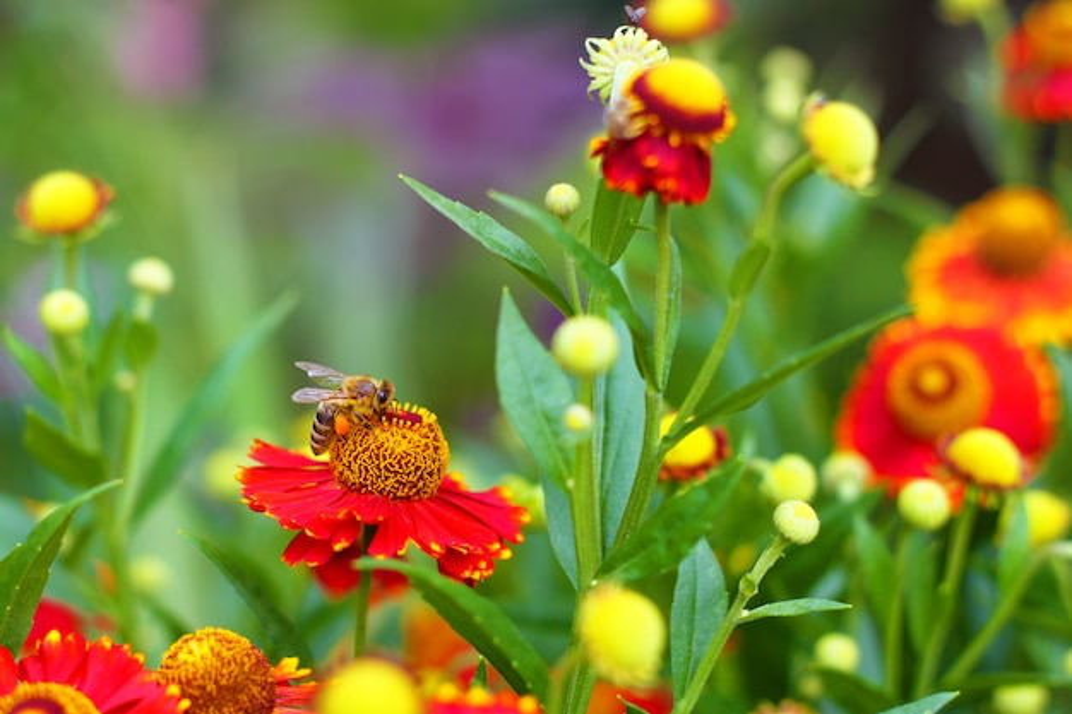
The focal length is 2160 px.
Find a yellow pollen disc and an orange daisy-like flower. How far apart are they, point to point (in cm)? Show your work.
Yellow pollen disc: pixel (393, 456), depth ≈ 31.2 cm
Orange daisy-like flower: pixel (382, 502), depth ≈ 30.7 cm
Difference across the image ≈ 0.7 cm
Depth difference = 31.2 - 30.7 = 0.5 cm
Straight-line distance = sqrt(difference across the image^2 + depth difference^2) = sqrt(0.7^2 + 0.5^2) = 0.9 cm
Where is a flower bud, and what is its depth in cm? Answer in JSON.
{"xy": [622, 634], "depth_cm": 24.8}
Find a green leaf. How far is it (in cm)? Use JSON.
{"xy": [783, 374], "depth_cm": 29.0}
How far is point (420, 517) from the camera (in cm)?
30.5
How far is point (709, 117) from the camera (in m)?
0.284
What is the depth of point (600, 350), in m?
0.267
